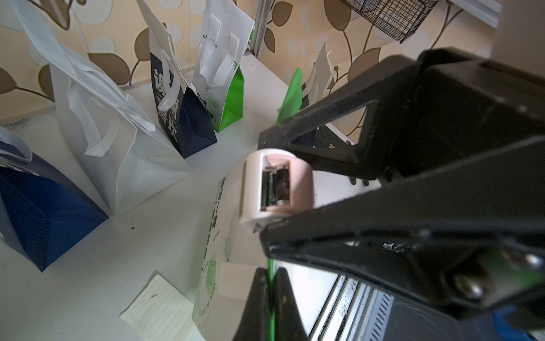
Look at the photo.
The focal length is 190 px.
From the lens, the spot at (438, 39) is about 49.3 cm away.
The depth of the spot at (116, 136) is 27.4 cm.
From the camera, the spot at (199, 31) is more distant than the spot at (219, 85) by 15.9 cm.
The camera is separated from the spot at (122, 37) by 46.7 cm.
